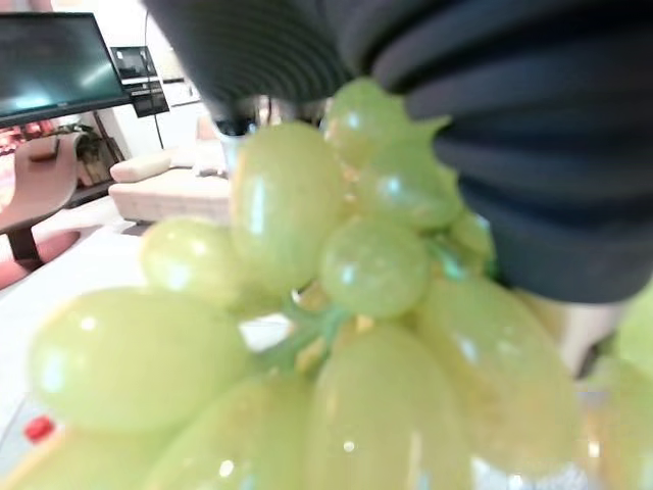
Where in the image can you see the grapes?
(305, 306)

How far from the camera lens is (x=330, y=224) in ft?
0.199

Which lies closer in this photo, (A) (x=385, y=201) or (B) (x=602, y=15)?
(B) (x=602, y=15)

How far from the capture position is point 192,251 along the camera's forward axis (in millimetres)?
62

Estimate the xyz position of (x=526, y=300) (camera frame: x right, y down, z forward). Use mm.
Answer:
(34, 7, 57)

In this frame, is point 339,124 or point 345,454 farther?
point 339,124

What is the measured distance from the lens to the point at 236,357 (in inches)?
2.39

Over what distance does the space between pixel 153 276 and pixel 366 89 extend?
5.7cm

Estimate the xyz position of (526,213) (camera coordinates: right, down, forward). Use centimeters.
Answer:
(2.8, -0.7, 4.6)

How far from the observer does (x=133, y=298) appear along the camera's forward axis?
0.185 ft

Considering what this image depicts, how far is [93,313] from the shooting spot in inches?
2.06

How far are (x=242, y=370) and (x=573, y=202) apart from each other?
6.1 centimetres

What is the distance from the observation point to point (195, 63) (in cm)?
6.0

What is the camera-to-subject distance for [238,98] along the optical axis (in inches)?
2.70

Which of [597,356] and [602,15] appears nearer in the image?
[602,15]

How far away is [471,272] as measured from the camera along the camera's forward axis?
0.063 metres

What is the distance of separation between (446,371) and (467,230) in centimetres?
2.8
